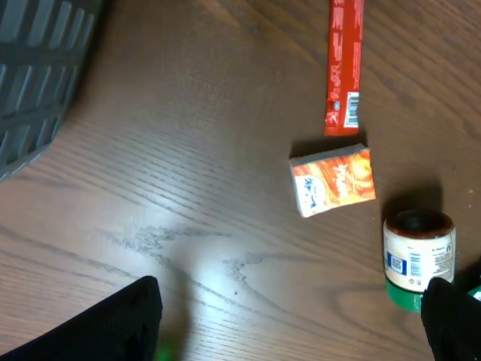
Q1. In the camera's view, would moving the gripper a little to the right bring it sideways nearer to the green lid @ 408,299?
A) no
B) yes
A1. B

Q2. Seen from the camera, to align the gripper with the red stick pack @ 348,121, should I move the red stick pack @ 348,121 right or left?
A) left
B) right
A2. A

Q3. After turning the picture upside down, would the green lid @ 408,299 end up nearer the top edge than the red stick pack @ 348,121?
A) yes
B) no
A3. A

